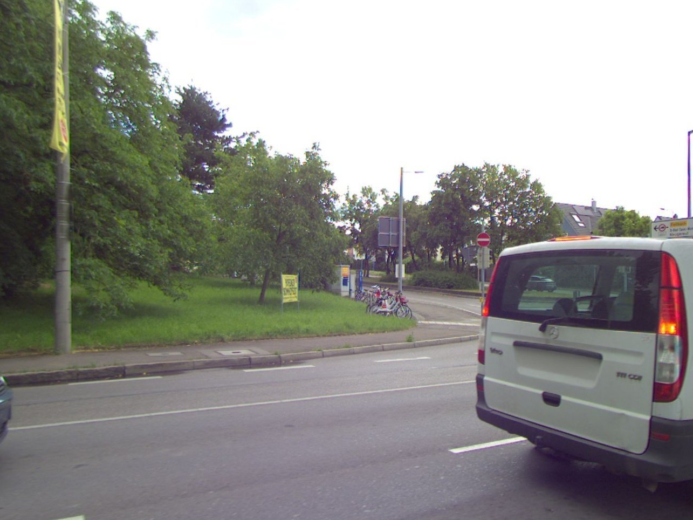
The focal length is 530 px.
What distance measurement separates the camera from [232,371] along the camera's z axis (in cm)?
958

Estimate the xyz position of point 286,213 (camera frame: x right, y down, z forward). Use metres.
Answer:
(-2.60, -1.92, 23.42)

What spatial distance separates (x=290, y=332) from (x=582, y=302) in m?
11.7

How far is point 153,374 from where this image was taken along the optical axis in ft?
30.8

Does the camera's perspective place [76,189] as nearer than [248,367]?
No

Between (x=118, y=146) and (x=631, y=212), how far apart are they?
222 feet

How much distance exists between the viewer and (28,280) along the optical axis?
19328 mm

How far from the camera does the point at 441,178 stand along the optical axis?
50266 millimetres

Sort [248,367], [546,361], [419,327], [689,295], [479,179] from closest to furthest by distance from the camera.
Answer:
[689,295] < [546,361] < [248,367] < [419,327] < [479,179]

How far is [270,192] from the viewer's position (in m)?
23.2

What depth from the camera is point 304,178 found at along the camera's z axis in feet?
79.5

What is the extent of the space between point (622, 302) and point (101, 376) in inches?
335

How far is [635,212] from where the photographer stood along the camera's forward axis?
6563 centimetres

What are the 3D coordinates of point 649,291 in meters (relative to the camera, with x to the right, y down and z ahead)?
(1.89, 0.18, 3.24)

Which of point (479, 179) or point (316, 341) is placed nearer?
point (316, 341)

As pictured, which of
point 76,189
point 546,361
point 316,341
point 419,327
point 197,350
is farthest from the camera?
point 419,327

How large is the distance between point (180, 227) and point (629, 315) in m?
16.7

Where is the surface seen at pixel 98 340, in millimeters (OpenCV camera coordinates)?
(-5572, 1753, 12049)

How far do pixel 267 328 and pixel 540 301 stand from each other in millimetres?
11311

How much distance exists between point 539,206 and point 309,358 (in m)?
42.1

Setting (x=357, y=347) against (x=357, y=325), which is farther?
(x=357, y=325)

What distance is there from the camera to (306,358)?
11372 mm

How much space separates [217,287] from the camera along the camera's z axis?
29.9 m
